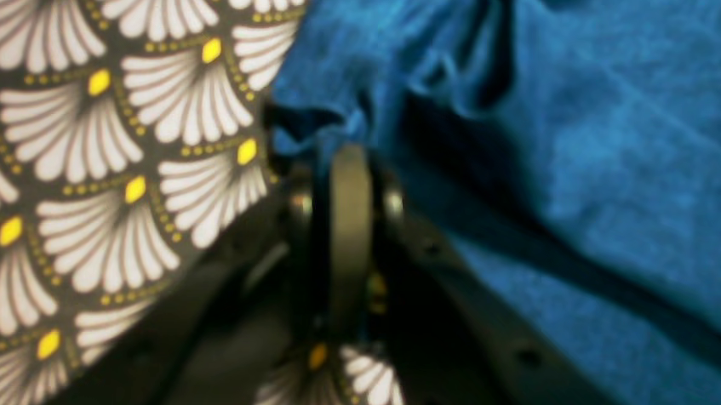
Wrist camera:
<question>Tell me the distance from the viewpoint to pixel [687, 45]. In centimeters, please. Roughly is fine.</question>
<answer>15 cm</answer>
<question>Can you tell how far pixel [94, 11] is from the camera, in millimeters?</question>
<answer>108 mm</answer>
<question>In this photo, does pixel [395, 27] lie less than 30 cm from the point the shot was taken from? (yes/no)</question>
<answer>yes</answer>
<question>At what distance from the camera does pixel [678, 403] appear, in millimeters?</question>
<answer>139 mm</answer>
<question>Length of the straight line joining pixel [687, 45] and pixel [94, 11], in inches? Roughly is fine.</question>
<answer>7 in</answer>
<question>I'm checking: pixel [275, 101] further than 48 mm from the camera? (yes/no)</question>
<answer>yes</answer>
